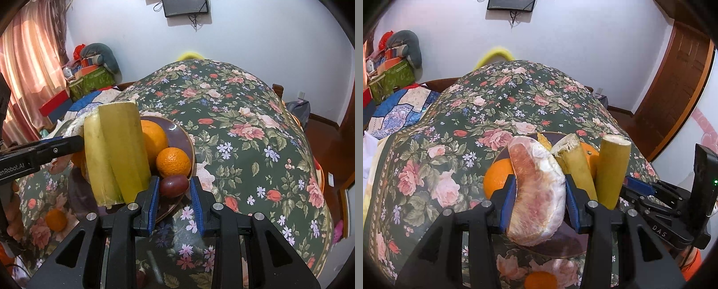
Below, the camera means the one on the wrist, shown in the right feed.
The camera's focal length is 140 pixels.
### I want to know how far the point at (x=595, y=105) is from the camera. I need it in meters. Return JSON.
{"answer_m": 0.482}

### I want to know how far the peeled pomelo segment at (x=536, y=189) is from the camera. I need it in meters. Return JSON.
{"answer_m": 0.103}

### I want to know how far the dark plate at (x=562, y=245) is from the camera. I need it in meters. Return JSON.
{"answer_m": 0.128}

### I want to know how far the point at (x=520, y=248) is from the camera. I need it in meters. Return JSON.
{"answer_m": 0.120}

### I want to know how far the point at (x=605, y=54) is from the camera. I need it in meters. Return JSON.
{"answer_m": 1.183}

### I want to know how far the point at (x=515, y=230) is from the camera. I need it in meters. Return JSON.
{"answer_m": 0.089}

